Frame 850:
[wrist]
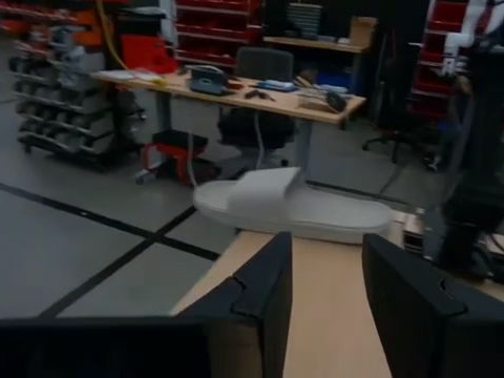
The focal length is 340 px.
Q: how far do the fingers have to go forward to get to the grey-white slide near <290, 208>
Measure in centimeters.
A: around 29.9 cm
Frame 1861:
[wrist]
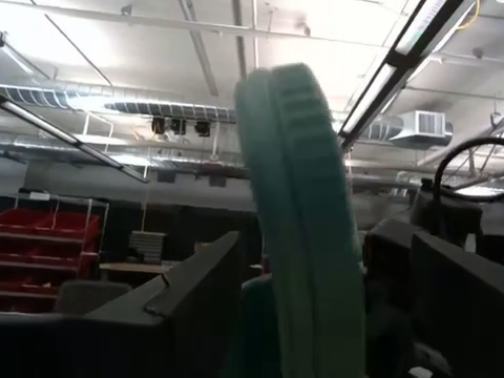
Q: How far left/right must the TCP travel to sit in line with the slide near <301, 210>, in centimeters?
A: left 0.9 cm
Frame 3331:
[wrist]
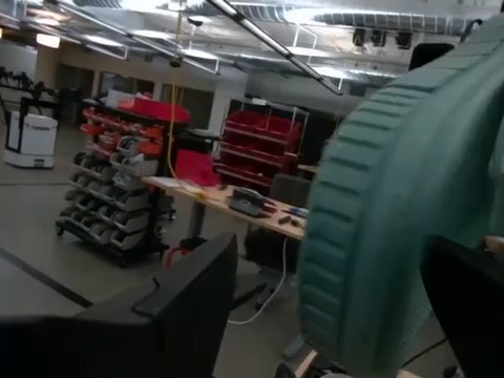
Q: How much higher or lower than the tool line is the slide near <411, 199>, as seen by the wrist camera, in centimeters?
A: up 2.2 cm
